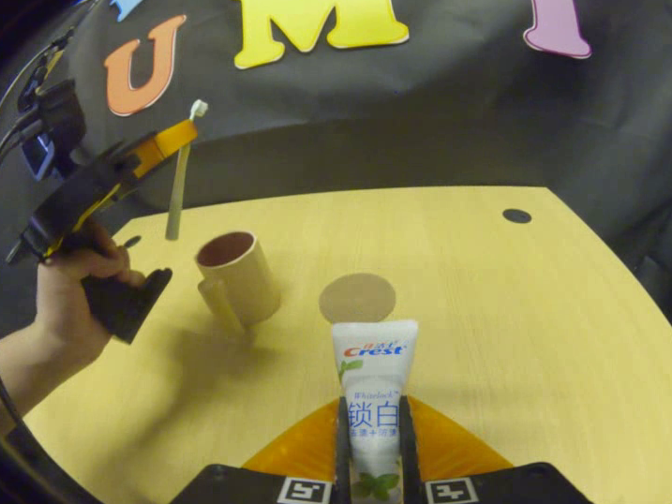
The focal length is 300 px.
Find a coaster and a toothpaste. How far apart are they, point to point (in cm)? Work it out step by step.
Coaster: at (357, 297), depth: about 36.7 cm
Toothpaste: at (374, 392), depth: about 13.6 cm
Difference across the image: about 3.9 cm
Depth difference = 36.7 - 13.6 = 23.1 cm
Total distance = sqrt(difference across the image^2 + depth difference^2) = sqrt(3.9^2 + 23.1^2) = 23.4 cm
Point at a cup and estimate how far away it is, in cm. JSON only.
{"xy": [237, 278], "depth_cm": 29.2}
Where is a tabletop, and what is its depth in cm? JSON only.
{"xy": [528, 346], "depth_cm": 28.7}
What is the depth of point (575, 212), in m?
0.591
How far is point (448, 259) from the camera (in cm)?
41.4
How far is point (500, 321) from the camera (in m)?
0.319
